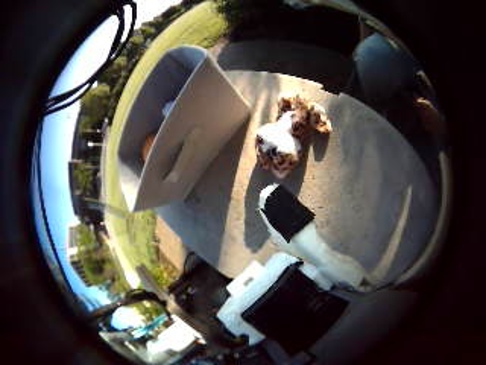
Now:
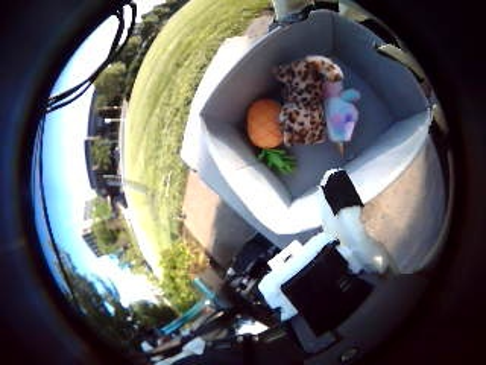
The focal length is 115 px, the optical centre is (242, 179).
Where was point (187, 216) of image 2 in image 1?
[161, 240]
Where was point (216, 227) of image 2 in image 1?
[185, 248]
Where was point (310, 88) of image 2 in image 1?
moved
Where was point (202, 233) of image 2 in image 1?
[175, 256]
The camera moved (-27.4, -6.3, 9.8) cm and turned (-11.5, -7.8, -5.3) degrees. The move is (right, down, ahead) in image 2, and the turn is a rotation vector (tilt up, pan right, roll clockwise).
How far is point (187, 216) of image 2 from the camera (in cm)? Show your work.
In image 1: (161, 240)
Lens distortion: too large to triangulate
Depth by eye ≈ 172.7 cm
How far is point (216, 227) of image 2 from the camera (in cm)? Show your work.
In image 1: (185, 248)
Lens distortion: too large to triangulate
Depth by eye ≈ 136.1 cm
